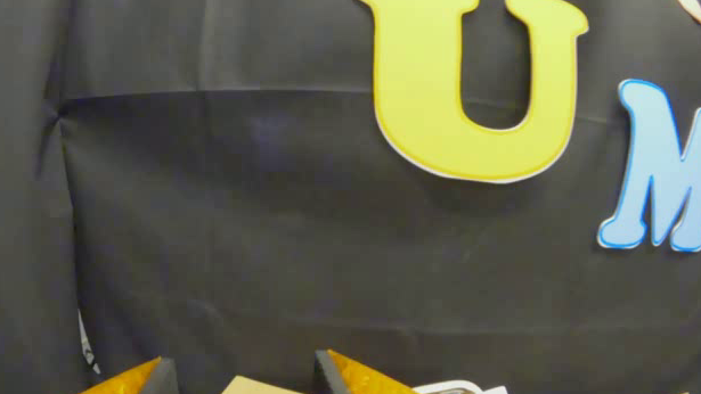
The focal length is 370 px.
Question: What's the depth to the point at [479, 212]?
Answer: 508 millimeters from the camera.

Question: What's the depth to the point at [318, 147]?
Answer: 499 millimeters from the camera.

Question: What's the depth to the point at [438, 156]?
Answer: 485 millimeters from the camera.

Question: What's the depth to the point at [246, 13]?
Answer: 462 millimeters from the camera.

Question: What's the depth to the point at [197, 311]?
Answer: 571 millimeters from the camera.

